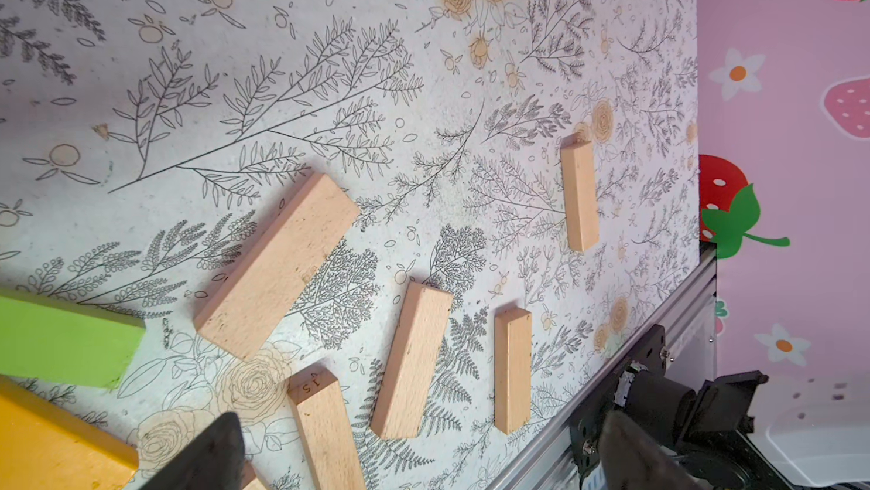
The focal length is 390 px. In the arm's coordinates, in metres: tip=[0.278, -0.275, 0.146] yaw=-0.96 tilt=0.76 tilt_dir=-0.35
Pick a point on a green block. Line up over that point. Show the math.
Green block: at (72, 351)
Going straight down, the gripper lands at: (272, 304)
Offset right in the picture ≈ -0.072 m
Offset up in the picture ≈ -0.003 m
Picture right, in the arm's axes = (cos(yaw), sin(yaw)) = (cos(-0.96), sin(-0.96)) = (0.574, -0.819)
Picture up, in the arm's axes = (-sin(yaw), cos(yaw)) = (0.819, 0.574)
Move = offset right · picture right + offset up · picture up = -0.072 · (0.574, -0.819) + (-0.003) · (0.819, 0.574) = (-0.044, 0.057) m
Goal = tip + move = (0.278, -0.275) + (-0.044, 0.057) = (0.234, -0.218) m
Length of the move = √((-0.044)² + 0.057²) = 0.072 m
Already lined up (within 0.02 m)? 0.072 ≥ 0.02, so no
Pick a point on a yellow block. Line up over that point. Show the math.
Yellow block: at (13, 456)
Going straight down, the gripper lands at: (272, 304)
Offset right in the picture ≈ -0.089 m
Offset up in the picture ≈ -0.035 m
Picture right, in the arm's axes = (cos(yaw), sin(yaw)) = (cos(-0.96), sin(-0.96)) = (0.574, -0.819)
Picture up, in the arm's axes = (-sin(yaw), cos(yaw)) = (0.819, 0.574)
Move = offset right · picture right + offset up · picture up = -0.089 · (0.574, -0.819) + (-0.035) · (0.819, 0.574) = (-0.080, 0.053) m
Goal = tip + move = (0.278, -0.275) + (-0.080, 0.053) = (0.198, -0.222) m
Length of the move = √((-0.080)² + 0.053²) = 0.096 m
Already lined up (within 0.02 m)? 0.096 ≥ 0.02, so no
